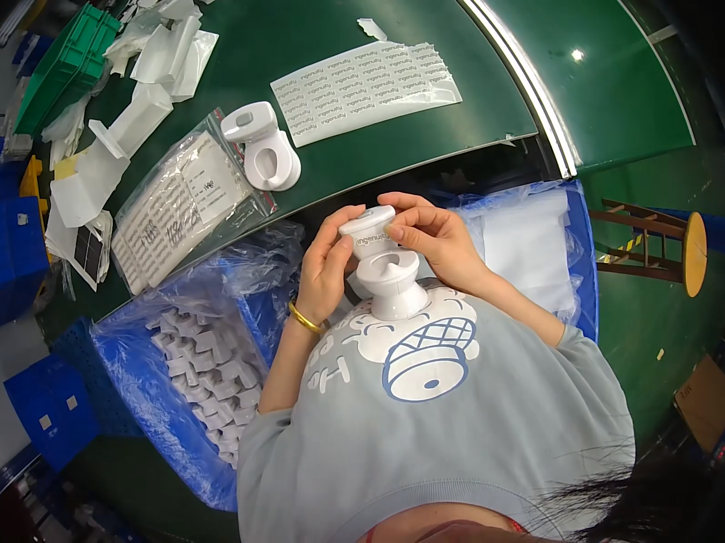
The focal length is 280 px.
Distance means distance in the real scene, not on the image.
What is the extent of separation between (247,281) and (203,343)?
0.412 meters

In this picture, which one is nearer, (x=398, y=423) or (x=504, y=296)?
(x=398, y=423)

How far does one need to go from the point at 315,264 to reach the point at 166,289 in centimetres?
31.3

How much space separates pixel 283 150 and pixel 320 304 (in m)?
0.195

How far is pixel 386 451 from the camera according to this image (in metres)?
0.179

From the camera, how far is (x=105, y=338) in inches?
19.33

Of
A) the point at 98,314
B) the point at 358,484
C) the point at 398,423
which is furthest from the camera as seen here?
the point at 98,314

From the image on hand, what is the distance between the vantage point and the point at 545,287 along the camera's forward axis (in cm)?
85.8

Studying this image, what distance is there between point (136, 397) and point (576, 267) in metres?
1.502

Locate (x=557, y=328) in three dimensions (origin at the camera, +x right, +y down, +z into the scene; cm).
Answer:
(26.8, 7.2, 30.5)

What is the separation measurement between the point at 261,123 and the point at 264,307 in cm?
30.1

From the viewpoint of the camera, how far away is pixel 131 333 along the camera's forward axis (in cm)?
54.8

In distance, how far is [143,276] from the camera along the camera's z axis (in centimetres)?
38.6

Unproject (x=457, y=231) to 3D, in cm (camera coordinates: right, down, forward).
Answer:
(10.1, -4.3, 28.2)

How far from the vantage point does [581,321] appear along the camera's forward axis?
0.857 m

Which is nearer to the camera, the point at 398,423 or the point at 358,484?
the point at 358,484

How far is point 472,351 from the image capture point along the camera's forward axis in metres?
0.221

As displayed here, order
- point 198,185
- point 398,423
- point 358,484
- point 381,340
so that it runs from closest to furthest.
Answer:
point 358,484 → point 398,423 → point 381,340 → point 198,185

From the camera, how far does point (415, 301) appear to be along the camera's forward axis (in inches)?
11.09

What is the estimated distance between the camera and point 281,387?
329mm

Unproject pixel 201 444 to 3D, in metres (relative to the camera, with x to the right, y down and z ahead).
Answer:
(-0.501, 0.552, 0.648)

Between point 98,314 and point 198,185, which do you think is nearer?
point 198,185

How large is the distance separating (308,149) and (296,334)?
9.91 inches
